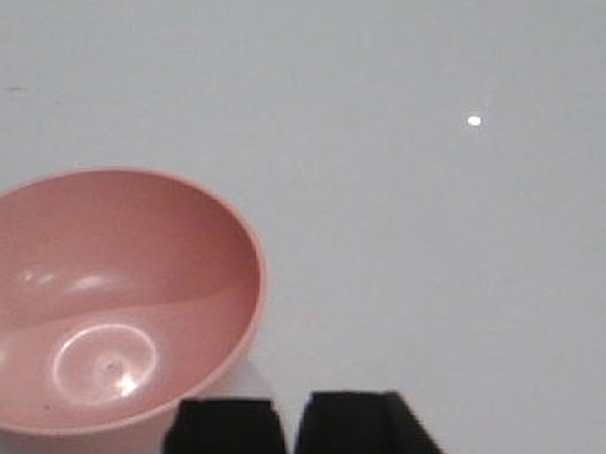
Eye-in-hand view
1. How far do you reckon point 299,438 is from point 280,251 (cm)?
~31.8 cm
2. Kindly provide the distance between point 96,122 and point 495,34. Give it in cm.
~26.4 cm
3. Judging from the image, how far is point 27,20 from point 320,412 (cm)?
~52.4 cm
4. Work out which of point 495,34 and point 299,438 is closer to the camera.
point 299,438
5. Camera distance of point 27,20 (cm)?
~57.3 cm
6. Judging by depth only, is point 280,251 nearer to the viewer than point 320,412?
no
